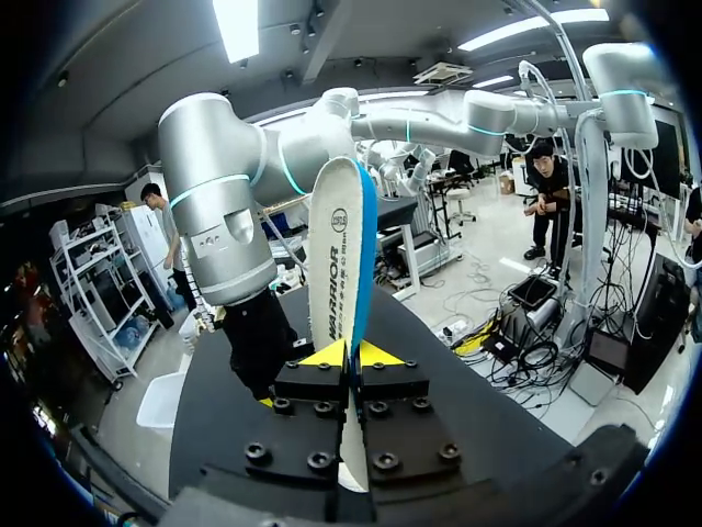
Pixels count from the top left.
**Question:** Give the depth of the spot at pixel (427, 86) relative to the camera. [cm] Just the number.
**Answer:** 442.2

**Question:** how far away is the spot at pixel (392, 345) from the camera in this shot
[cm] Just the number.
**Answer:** 47.2

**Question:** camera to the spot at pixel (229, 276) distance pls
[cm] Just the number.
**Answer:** 20.1

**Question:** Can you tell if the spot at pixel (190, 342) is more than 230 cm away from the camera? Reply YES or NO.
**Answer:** NO

